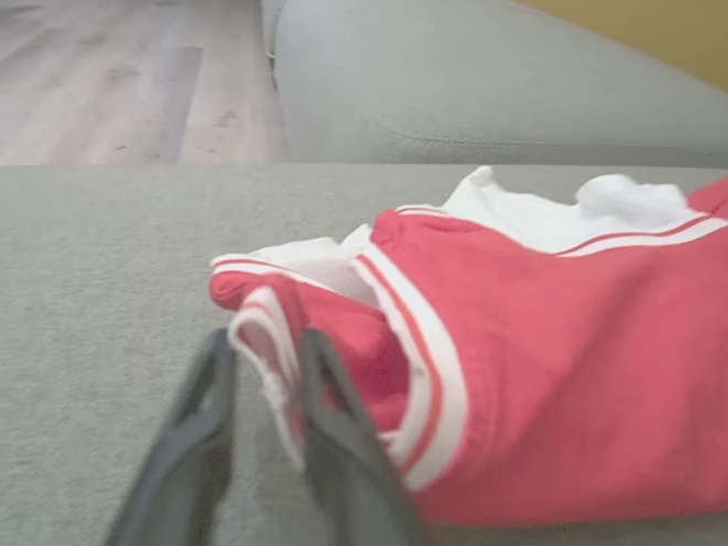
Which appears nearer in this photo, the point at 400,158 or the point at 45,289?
the point at 45,289

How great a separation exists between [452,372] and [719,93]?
866 millimetres

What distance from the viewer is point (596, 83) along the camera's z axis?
28.42 inches

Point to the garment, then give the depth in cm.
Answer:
(659,379), 18.2 cm

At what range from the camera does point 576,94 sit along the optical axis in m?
0.684

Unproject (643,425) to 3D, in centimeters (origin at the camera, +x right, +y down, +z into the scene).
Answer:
(8.0, 4.5, 16.8)

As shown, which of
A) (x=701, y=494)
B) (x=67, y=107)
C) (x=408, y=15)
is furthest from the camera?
(x=67, y=107)

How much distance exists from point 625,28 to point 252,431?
1.184 metres

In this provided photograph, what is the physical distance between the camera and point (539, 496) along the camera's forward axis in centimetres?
14.8

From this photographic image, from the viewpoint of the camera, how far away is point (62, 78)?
1.639 m

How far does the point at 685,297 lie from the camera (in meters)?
0.219

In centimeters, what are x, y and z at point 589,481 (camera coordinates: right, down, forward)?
(6.1, 5.7, 15.4)

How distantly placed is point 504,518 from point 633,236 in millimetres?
166

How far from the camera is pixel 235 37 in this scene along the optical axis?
2.301 metres

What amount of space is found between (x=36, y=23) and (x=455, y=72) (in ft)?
7.716

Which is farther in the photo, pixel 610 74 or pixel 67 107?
pixel 67 107

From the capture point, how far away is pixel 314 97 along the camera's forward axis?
0.838m

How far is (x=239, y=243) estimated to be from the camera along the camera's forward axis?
0.912 ft
